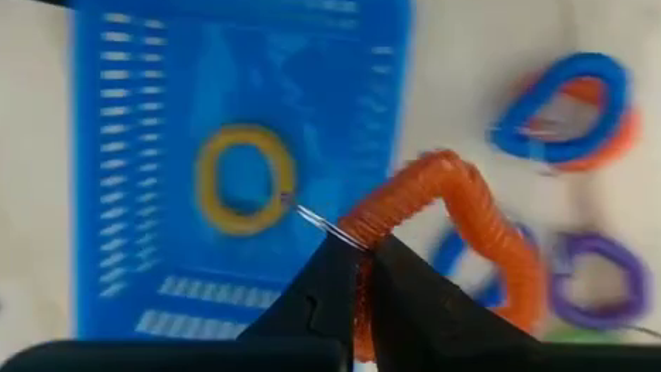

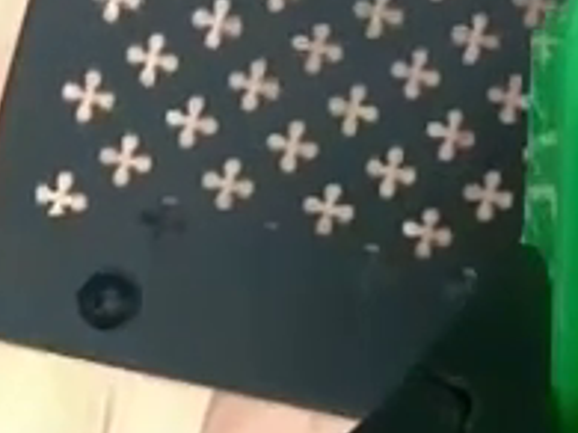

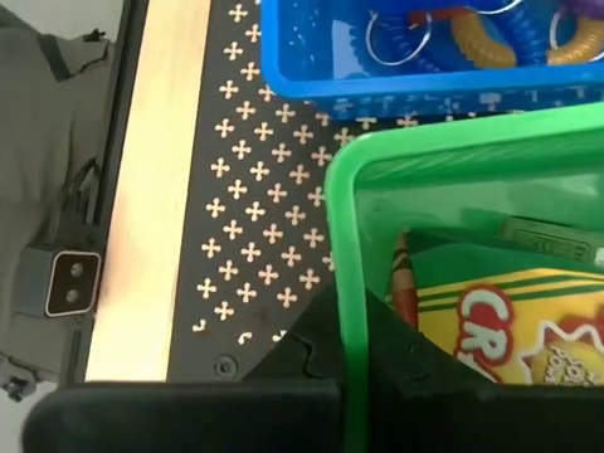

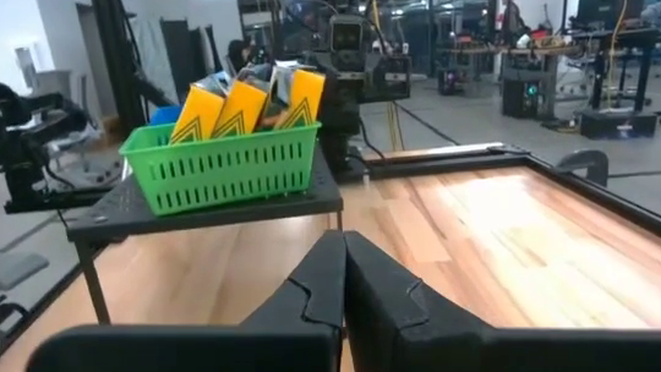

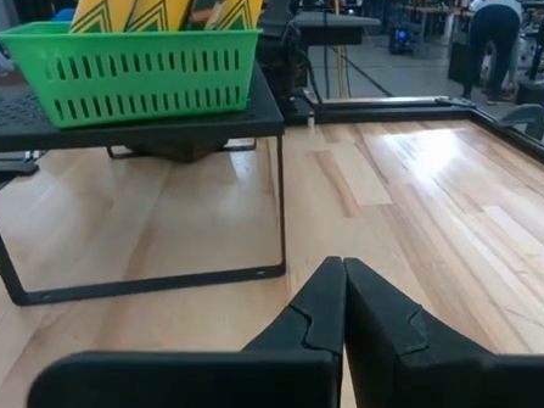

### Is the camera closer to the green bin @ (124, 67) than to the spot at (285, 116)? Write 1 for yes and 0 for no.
1

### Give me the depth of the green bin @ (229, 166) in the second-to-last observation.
30.0 cm

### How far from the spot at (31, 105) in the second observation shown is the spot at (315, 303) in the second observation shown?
5.3 cm

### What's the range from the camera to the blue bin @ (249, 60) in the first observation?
20.6 cm

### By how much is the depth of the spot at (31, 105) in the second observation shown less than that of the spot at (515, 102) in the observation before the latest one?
457.7 cm

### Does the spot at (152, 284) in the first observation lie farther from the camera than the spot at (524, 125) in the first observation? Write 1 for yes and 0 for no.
1

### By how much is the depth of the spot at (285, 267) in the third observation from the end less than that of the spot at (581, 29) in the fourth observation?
380.4 cm

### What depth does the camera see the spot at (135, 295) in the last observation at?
32.9 cm

